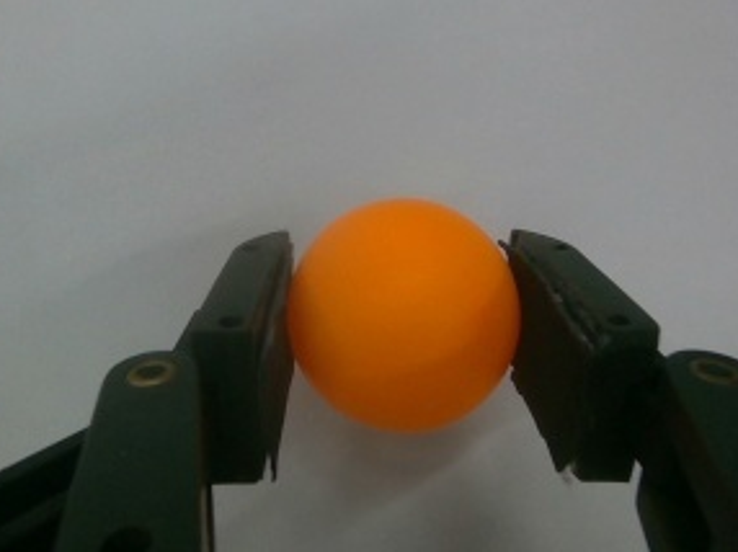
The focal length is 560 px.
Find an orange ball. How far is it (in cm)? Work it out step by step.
Location: (403, 305)
Edge pixels: (323, 395), (483, 234)
Apparent size = √((483 - 323)² + (395 - 234)²) = 227 px
Actual size ≈ 3.4 cm
Depth = focal length × actual size / apparent size = 560 × 3.4 / 227 = 8.4 cm
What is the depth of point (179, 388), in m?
0.065
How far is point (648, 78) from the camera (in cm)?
17.7
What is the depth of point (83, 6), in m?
0.168
